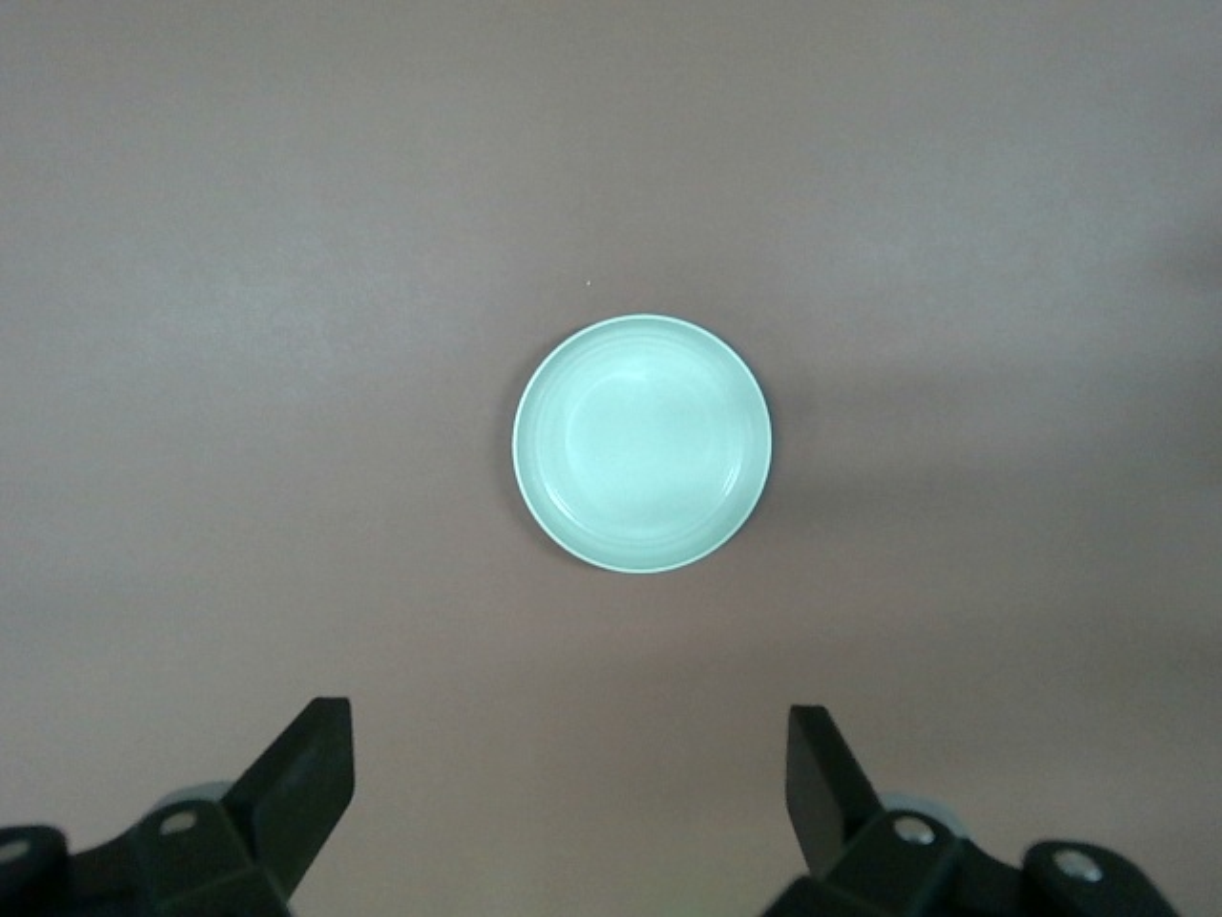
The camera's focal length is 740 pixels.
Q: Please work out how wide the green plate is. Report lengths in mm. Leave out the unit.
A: 179
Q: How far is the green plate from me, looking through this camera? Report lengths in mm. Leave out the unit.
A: 532
